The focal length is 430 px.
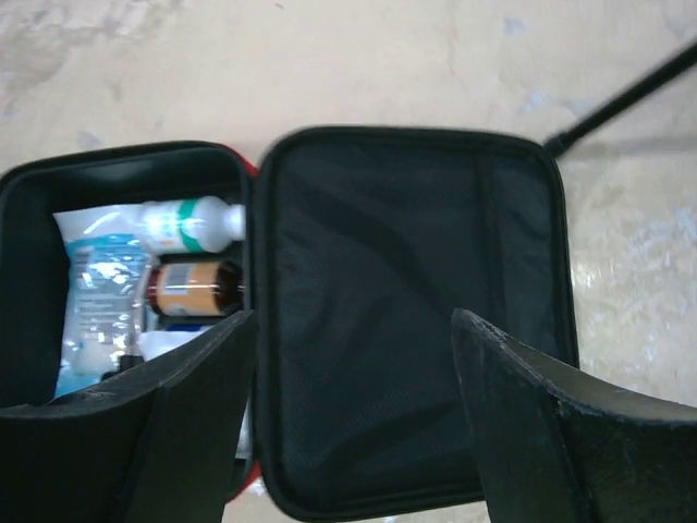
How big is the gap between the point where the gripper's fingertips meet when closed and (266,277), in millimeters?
138

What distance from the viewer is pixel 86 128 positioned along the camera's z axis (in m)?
0.431

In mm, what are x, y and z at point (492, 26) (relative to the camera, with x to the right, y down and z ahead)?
(114, -203, 357)

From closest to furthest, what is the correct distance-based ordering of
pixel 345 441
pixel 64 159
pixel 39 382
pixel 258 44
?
pixel 345 441 → pixel 64 159 → pixel 39 382 → pixel 258 44

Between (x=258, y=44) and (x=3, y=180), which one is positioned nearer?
(x=3, y=180)

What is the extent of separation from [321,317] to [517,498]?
193mm

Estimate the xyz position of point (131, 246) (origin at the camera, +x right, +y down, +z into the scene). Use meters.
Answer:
(-0.199, -0.019, 0.375)

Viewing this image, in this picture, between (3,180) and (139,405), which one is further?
(3,180)

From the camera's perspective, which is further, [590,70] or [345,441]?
[590,70]

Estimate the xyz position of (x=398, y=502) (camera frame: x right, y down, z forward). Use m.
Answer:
(0.026, 0.148, 0.268)

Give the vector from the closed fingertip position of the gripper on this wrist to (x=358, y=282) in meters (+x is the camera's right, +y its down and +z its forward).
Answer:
(0.002, -0.009, 0.130)

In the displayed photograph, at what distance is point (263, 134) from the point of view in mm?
389

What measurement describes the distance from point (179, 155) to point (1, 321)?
196 millimetres

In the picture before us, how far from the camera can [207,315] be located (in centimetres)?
33.9

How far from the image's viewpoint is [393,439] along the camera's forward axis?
27.5 cm

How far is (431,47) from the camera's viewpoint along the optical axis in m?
0.366

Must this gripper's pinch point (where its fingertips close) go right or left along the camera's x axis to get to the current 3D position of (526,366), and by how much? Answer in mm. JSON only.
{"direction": "right", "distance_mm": 38}

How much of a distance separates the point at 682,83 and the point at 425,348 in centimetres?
28.1

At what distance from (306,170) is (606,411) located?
0.246 metres

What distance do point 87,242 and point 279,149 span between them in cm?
22.3

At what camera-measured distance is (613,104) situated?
0.860 feet

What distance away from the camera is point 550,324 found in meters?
0.308

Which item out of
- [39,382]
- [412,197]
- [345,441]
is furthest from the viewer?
[39,382]

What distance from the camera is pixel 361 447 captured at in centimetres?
27.1

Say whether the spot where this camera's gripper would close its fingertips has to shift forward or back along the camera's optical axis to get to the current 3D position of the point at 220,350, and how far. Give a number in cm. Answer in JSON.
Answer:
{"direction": "back", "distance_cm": 4.3}

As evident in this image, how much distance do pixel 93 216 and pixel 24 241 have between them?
0.180 ft

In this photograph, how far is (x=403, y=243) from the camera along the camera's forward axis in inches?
11.41
